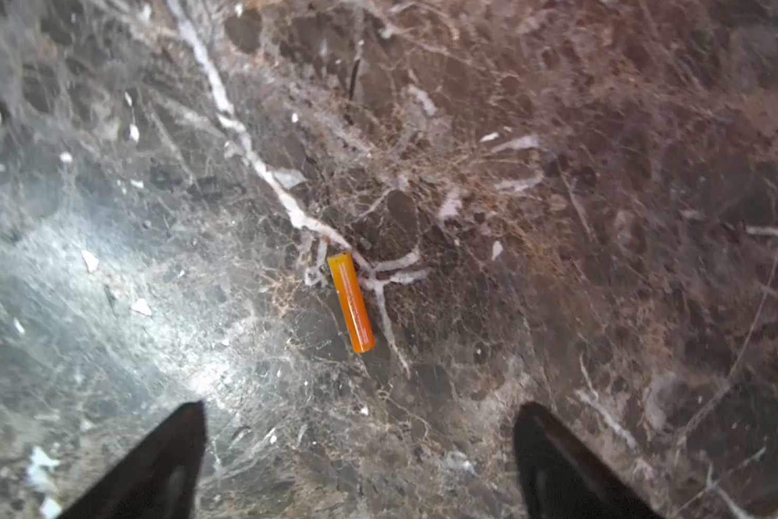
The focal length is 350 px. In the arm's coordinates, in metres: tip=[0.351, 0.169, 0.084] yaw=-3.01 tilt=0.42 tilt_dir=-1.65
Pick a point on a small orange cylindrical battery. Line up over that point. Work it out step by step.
Small orange cylindrical battery: at (342, 266)
Spot straight below the gripper: (339, 326)
Gap right in the image: about 0.002 m
Gap up in the image: about 0.027 m
Image right, in the arm's axes = (cos(yaw), sin(yaw)) = (cos(-3.01), sin(-3.01)) = (-0.991, -0.131)
Image up, in the arm's axes = (-sin(yaw), cos(yaw)) = (0.131, -0.991)
Move = gap right * image right + gap up * image up = 0.002 * (-0.991, -0.131) + 0.027 * (0.131, -0.991) = (0.002, -0.027) m
New position = tip + move = (0.351, 0.169) + (0.002, -0.027) = (0.353, 0.142) m
Distance to move = sqrt(0.002^2 + (-0.027)^2) = 0.027 m
Lined up already (within 0.02 m)? 0.027 >= 0.02, so no
